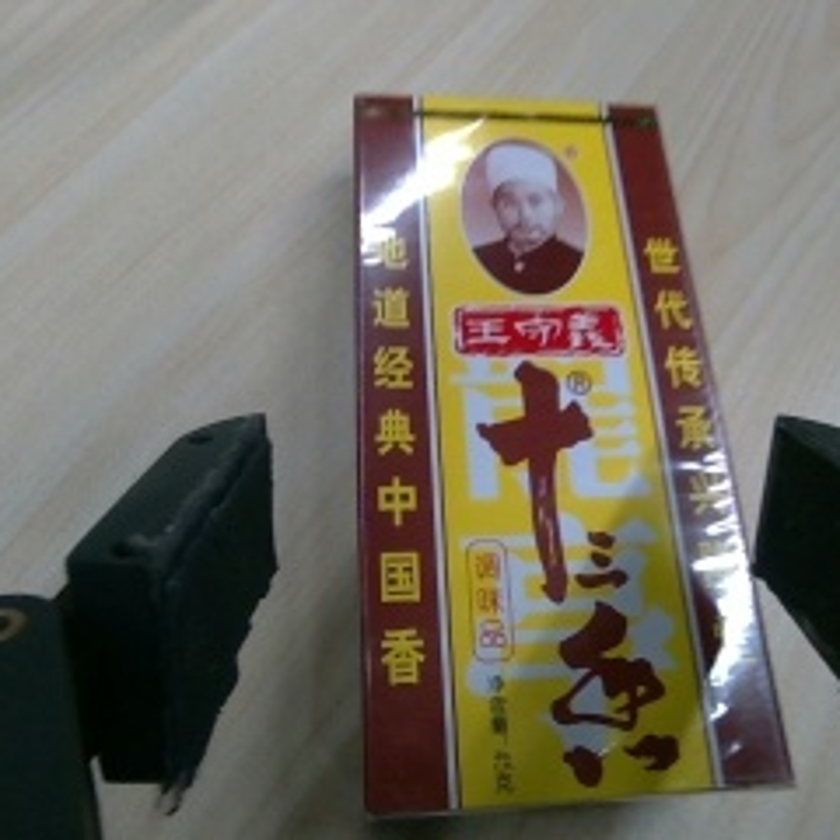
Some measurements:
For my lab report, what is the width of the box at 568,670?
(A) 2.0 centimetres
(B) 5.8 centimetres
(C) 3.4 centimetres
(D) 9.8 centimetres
B
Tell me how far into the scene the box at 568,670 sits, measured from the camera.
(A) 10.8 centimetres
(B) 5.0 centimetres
A
